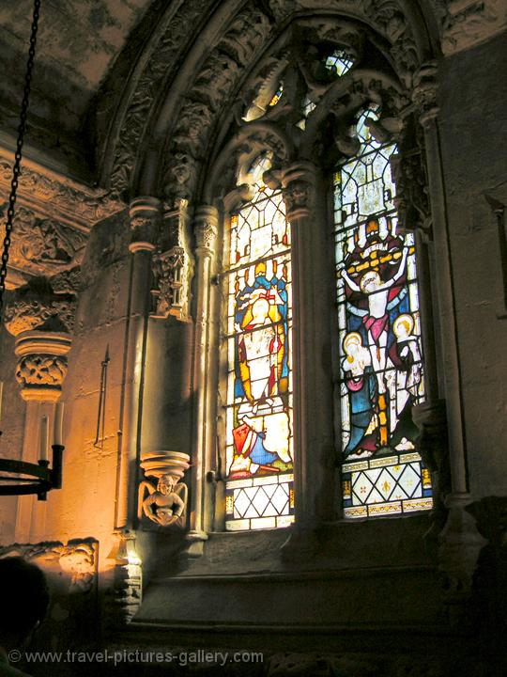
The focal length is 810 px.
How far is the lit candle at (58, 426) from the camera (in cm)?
312.9
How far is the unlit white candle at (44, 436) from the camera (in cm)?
311.1
